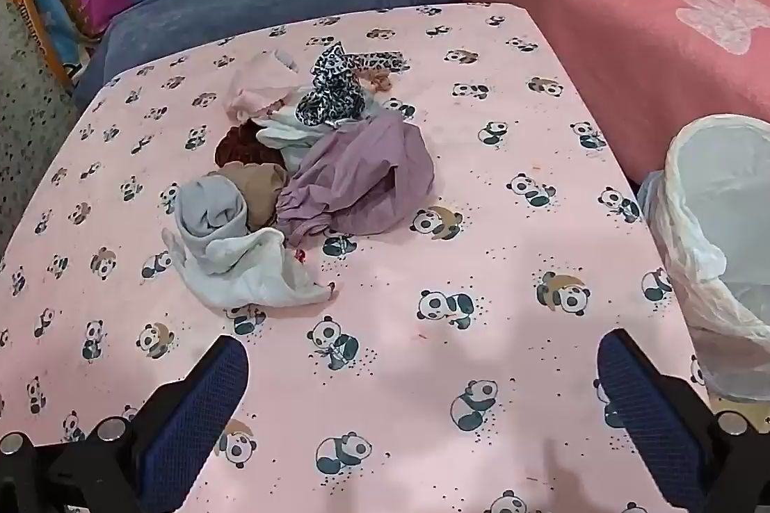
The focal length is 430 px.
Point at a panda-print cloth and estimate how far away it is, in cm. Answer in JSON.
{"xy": [423, 477], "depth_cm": 19.6}
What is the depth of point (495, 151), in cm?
34.3
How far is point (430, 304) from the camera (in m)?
0.262
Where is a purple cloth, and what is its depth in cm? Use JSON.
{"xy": [365, 176], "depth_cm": 25.8}
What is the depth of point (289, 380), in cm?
23.5
